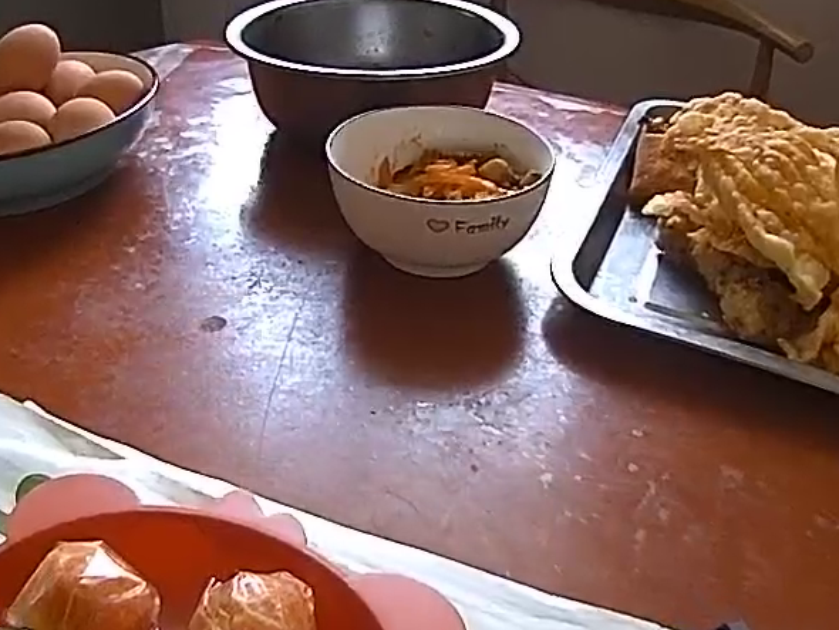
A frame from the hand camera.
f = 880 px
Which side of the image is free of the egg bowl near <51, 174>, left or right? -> Right.
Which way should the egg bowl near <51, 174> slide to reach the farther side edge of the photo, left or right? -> Right.
